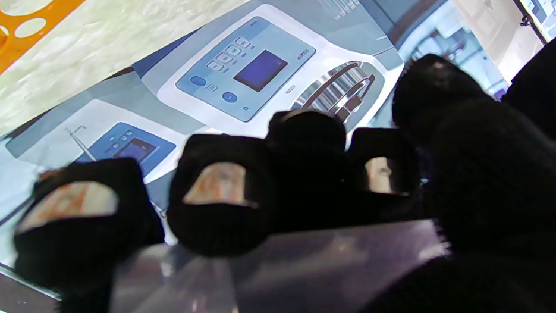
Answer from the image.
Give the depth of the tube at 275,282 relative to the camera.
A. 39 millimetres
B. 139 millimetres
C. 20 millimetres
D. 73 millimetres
D.
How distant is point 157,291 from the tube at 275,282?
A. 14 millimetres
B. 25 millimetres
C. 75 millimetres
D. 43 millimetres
B.
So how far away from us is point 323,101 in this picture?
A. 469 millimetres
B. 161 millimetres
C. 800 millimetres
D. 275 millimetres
C.
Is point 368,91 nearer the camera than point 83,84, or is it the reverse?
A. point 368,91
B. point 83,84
B.
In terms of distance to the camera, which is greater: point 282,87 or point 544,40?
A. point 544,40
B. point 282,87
A.
